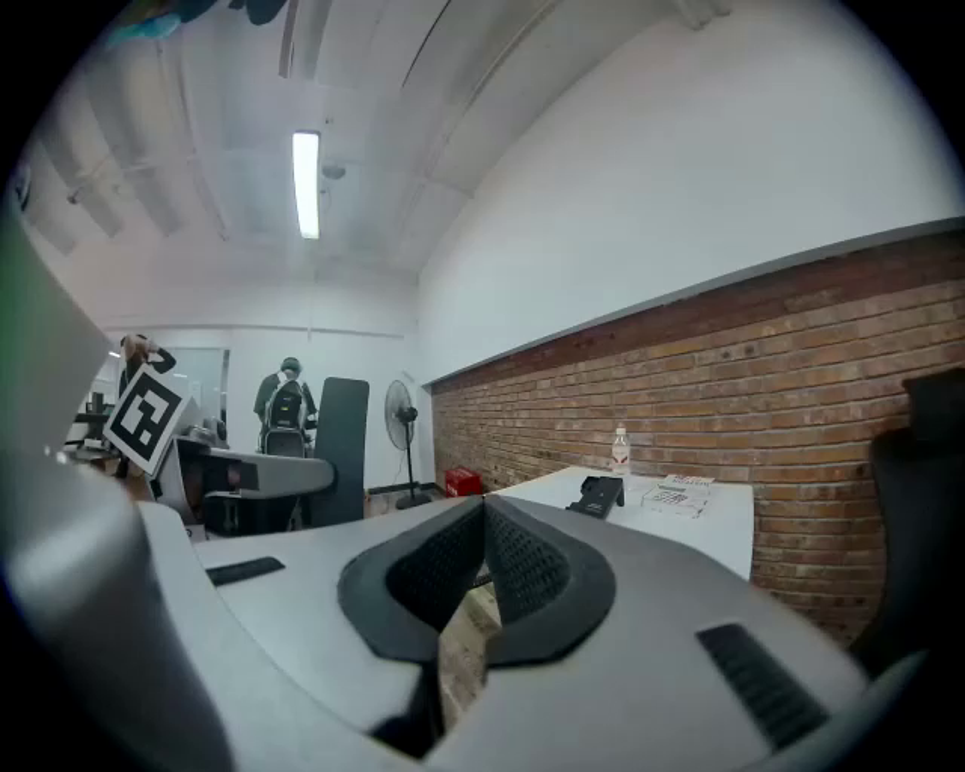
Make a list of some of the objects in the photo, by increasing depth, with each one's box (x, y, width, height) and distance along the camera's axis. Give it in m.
clear plastic bottle: [611, 425, 19, 50], 0.712 m
red box: [445, 467, 37, 31], 1.718 m
standing electric fan: [384, 380, 47, 130], 2.453 m

